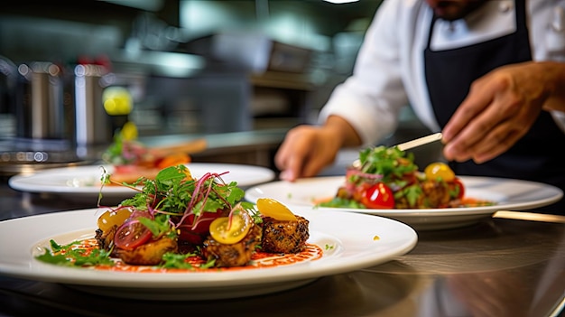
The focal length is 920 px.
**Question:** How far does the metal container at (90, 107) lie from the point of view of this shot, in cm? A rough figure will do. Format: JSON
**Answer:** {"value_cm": 166}

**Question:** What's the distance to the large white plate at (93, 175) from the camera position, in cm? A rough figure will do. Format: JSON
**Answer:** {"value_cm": 103}

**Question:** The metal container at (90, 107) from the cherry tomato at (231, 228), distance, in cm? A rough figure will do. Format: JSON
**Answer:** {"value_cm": 112}

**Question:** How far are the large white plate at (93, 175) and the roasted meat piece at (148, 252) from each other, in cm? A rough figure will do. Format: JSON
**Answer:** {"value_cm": 48}

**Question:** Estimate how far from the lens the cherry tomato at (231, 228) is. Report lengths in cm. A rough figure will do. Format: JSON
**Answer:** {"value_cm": 59}

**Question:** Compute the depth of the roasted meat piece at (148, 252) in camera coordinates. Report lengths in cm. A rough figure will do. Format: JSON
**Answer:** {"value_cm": 57}

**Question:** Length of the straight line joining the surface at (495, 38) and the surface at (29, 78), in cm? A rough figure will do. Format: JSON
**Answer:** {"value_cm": 83}

